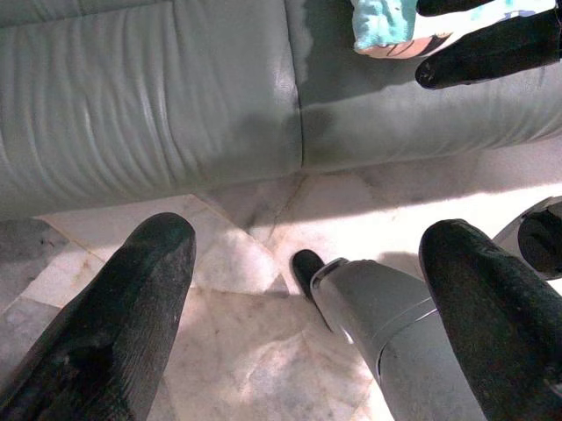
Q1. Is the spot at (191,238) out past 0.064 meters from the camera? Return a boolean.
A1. true

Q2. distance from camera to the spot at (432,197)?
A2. approx. 78 centimeters

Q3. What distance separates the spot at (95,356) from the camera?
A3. approx. 6 centimeters

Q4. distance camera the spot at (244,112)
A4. approx. 40 centimeters

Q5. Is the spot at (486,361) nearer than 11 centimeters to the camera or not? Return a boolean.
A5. true

